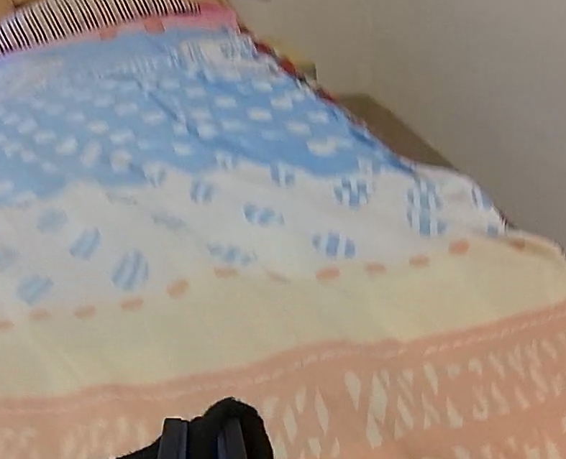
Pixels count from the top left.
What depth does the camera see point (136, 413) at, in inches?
Point (136, 413) sits about 7.9 in away.
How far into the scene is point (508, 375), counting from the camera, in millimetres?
That's 209 mm.
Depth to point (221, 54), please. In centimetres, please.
About 77.3 cm from the camera.
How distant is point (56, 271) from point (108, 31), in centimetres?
~96.9 cm
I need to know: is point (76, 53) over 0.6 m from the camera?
Yep
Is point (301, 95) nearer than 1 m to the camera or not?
Yep
